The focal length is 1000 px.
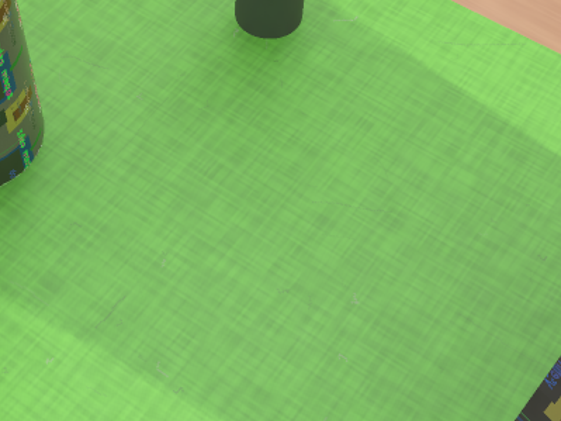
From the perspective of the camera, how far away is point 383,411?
42.0cm

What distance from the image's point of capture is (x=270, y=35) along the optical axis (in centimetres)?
53.0

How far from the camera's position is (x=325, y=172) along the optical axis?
19.15 inches

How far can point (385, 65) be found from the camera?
0.53 metres

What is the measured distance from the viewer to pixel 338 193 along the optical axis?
48.0 cm

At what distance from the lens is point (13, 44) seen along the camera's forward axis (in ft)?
1.36

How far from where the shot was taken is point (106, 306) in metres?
0.44
